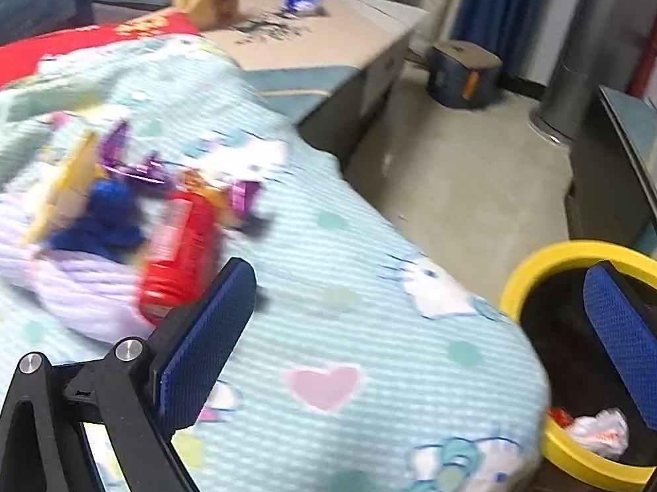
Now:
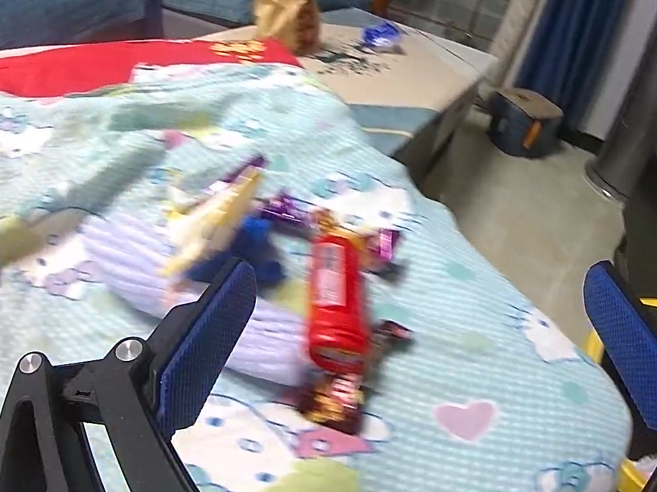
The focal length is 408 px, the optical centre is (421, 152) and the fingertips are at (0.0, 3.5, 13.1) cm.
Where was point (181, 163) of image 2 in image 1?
[65, 142]
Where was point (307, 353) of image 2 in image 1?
[139, 312]
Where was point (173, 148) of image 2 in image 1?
[58, 129]
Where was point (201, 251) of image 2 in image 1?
[49, 217]
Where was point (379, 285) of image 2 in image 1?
[239, 241]
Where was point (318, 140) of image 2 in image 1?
[196, 101]
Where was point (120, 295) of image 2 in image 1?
[3, 274]
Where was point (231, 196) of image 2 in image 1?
[72, 160]
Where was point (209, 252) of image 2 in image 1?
[61, 219]
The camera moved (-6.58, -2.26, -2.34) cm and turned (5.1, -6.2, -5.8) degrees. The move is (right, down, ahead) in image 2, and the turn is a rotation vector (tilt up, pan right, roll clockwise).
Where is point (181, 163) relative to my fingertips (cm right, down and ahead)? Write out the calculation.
In image 1: (65, 142)
Lens distortion: too large to triangulate
Depth ≈ 29.0 cm
Right of the camera ≈ -19.4 cm
Down from the camera ≈ 0.9 cm
From the fingertips = (right, down, depth) − fingertips = (-19.4, 0.9, 29.0) − (0.0, 3.5, 13.1) = (-19.4, -2.6, 15.9) cm
Between the fingers? no
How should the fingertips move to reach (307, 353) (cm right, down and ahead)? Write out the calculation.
In image 1: (139, 312)
Lens distortion: too large to triangulate
Depth ≈ 17.4 cm
Right of the camera ≈ -5.5 cm
Down from the camera ≈ 9.7 cm
From the fingertips = (right, down, depth) − fingertips = (-5.5, 9.7, 17.4) − (0.0, 3.5, 13.1) = (-5.5, 6.2, 4.3) cm
Between the fingers? no
